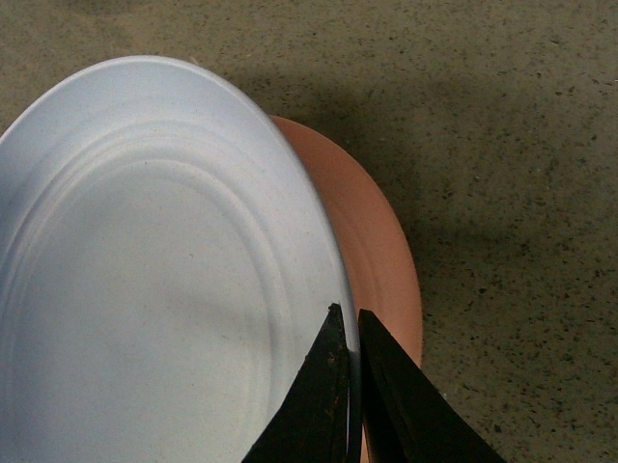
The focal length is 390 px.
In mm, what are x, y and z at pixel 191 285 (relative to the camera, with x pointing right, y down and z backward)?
(-43, 18, -139)

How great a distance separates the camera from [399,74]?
0.23 m

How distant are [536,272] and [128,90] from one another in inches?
7.62

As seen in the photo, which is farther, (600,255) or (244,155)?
(600,255)

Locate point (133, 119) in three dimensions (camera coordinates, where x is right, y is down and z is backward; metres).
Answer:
(-0.073, -0.048, -0.158)

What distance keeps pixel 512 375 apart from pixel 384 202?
3.88 inches

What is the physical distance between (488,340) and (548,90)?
13.2 centimetres

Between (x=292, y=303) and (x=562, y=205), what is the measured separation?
142 millimetres

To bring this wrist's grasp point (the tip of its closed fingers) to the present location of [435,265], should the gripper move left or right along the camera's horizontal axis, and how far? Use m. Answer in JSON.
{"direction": "right", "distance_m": 0.056}

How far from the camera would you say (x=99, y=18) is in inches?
12.78

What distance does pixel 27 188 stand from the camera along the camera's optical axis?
179 mm

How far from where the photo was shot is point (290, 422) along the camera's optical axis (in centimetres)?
6.3

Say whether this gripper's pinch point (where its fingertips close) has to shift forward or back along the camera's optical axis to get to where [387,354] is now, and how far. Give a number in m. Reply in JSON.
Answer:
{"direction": "back", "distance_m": 0.020}

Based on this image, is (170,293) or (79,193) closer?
(170,293)

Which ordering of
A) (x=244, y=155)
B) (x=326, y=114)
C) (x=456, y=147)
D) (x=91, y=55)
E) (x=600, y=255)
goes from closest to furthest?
(x=244, y=155) → (x=600, y=255) → (x=456, y=147) → (x=326, y=114) → (x=91, y=55)

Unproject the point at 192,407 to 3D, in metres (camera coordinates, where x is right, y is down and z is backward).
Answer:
(-0.040, 0.059, -0.131)

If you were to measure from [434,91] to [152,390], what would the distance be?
20.3 centimetres

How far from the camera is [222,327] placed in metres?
0.13

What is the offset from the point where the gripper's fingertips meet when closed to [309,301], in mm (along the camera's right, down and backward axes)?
(-8, -3, -17)

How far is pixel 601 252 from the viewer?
0.17 metres

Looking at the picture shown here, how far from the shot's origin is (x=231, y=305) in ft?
0.43

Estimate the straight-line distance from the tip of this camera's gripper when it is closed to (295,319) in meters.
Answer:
0.02

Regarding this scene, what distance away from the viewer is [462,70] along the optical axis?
0.21 metres

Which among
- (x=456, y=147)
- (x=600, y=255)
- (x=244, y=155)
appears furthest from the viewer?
(x=456, y=147)

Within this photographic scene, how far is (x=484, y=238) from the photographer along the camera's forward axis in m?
0.19

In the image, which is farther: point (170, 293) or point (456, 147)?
point (456, 147)

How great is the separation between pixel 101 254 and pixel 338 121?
0.482 feet
